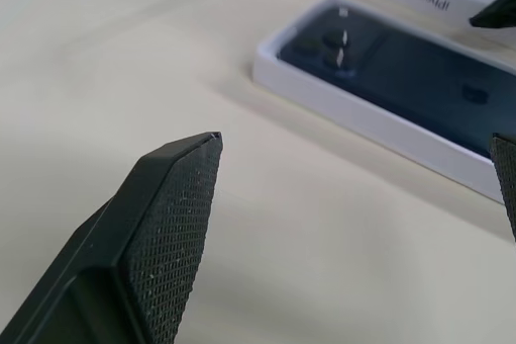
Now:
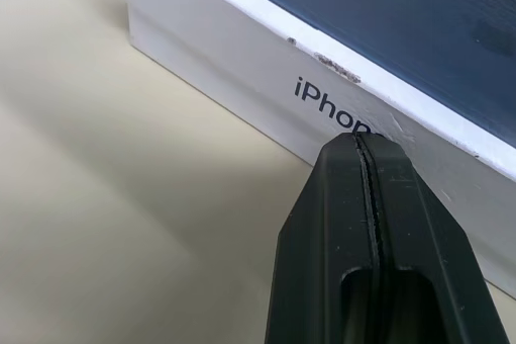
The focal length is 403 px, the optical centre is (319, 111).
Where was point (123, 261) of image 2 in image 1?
[303, 191]
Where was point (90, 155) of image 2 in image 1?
[261, 136]
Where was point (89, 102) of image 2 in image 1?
[247, 105]
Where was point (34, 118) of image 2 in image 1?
[220, 118]
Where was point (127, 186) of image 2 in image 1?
[289, 152]
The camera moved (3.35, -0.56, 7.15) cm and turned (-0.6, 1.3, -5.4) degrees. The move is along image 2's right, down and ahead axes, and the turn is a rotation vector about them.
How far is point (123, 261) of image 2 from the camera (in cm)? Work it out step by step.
In image 1: (303, 191)
Lens distortion: small
Without the rotation = (303, 191) rotated by (0.6, -1.3, 5.4) degrees = (287, 184)
Shift in x = 287 − 123 = 164 px
Pixels from centre = 287 − 319 = -32 px
Depth = (focal length × move right − pixels from centre × move ahead) / shift = (403 × 3.35 − (-32) × 7.15) / 164 = (1350.05 − (-228.8)) / 164 = 1578.85 / 164 = 9.6 cm
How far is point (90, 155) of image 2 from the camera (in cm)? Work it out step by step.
In image 1: (261, 136)
Lens distortion: small
Without the rotation = (261, 136) rotated by (0.6, -1.3, 5.4) degrees = (250, 126)
Shift in x = 250 − 90 = 160 px
Pixels from centre = 250 − 319 = -69 px
Depth = (focal length × move right − pixels from centre × move ahead) / shift = (403 × 3.35 − (-69) × 7.15) / 160 = (1350.05 − (-493.35)) / 160 = 1843.4 / 160 = 11.5 cm
